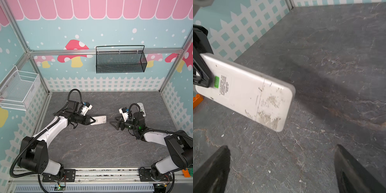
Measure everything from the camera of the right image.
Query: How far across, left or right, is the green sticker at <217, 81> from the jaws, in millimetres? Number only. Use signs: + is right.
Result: -83
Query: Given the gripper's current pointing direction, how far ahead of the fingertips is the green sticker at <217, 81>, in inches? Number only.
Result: 3.6
